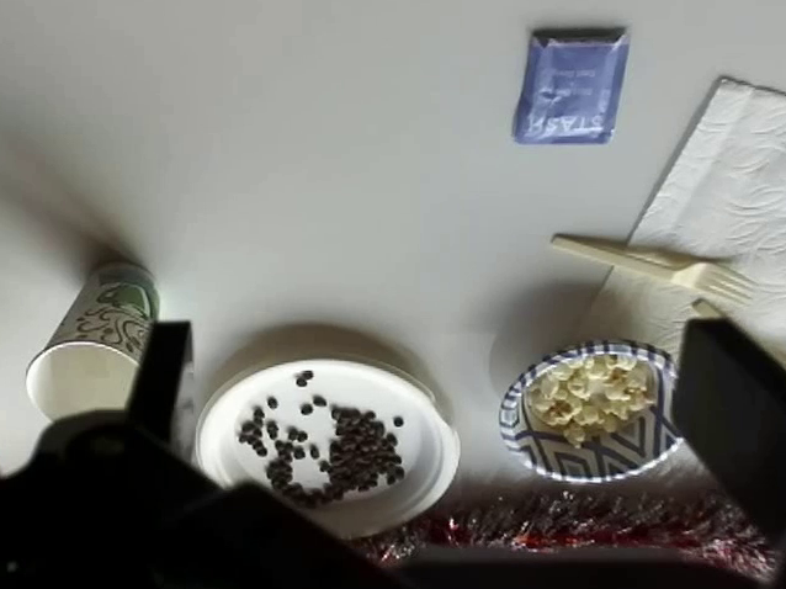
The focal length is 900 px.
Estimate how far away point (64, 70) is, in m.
0.60
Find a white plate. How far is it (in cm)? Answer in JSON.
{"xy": [352, 386], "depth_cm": 74.3}
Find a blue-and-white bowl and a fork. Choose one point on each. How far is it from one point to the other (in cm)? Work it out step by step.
Blue-and-white bowl: at (632, 450), depth ~ 72.9 cm
Fork: at (686, 271), depth ~ 65.3 cm
Difference in the image plane ~ 14.6 cm
Depth difference = 72.9 - 65.3 = 7.6 cm
Distance = sqrt(difference in the image plane**2 + depth difference**2) = sqrt(14.6**2 + 7.6**2) = 16.5 cm
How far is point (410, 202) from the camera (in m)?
0.64
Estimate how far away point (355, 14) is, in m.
0.56
